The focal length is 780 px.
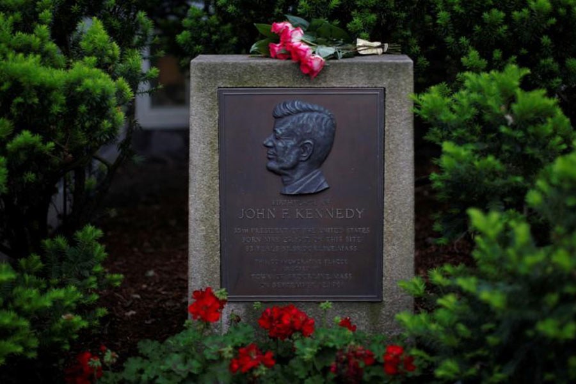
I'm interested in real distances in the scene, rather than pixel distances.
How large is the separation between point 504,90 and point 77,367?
228 centimetres

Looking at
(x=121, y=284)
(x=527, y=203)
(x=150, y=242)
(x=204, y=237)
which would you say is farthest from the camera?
(x=150, y=242)

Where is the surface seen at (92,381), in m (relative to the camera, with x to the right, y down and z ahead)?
(-0.91, 0.89, 3.64)

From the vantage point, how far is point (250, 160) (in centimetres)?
389

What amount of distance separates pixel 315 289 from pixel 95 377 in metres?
1.16

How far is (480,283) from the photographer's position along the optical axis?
2.97 metres

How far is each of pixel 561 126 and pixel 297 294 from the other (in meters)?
1.51

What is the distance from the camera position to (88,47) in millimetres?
3961

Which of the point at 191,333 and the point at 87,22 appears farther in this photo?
the point at 87,22

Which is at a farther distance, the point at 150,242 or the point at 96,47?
the point at 150,242

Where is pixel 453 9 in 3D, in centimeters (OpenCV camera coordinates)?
(91, -100, 427)

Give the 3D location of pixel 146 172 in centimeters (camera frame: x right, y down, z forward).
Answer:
(-157, -22, 865)

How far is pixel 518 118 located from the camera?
132 inches

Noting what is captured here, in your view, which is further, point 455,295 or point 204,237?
point 204,237

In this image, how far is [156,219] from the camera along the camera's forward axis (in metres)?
6.94

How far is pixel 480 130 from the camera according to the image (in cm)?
358

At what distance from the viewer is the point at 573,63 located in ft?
13.8

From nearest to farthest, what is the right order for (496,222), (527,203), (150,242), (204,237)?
(496,222)
(527,203)
(204,237)
(150,242)

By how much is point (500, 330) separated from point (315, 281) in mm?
1327

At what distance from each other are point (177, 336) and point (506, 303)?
1.59 meters

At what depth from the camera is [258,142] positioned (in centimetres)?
387

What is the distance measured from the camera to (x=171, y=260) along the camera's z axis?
5945 mm

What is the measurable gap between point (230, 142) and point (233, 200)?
289mm
